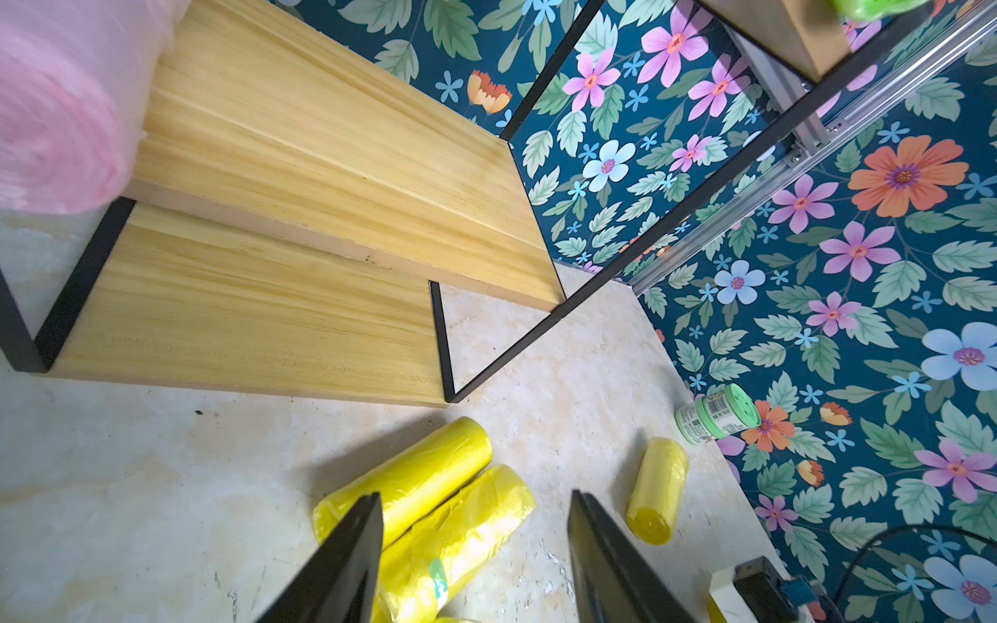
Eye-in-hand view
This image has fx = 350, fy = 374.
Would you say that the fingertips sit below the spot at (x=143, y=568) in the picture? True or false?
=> False
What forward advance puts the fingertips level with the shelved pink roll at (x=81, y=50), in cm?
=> ~4.6 cm
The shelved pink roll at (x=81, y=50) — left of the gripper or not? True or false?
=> True
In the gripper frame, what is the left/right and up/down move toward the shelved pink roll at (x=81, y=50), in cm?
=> 10.3 cm left and 10.5 cm up
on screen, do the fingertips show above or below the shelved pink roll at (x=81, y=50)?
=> Below
